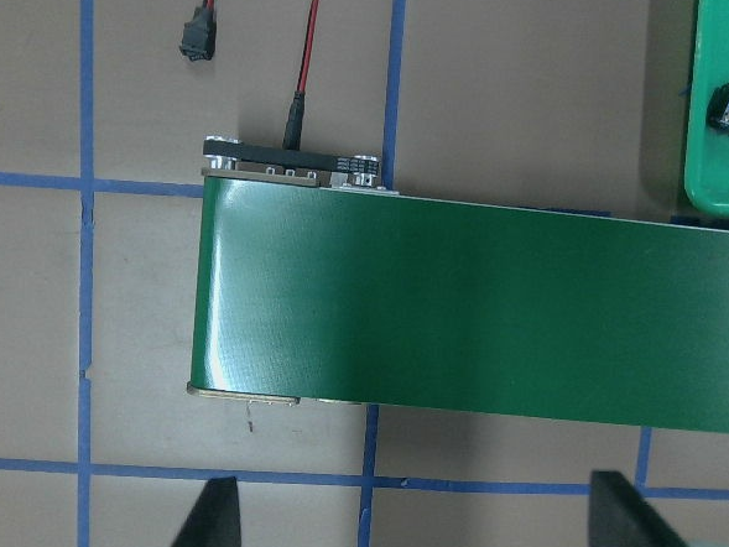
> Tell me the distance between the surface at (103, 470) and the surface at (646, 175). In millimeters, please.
517
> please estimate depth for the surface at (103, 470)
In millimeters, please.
484
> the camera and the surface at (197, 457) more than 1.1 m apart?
No.
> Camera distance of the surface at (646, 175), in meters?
0.472
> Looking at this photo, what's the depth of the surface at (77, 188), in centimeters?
45.7
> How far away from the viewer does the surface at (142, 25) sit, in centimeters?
44.5
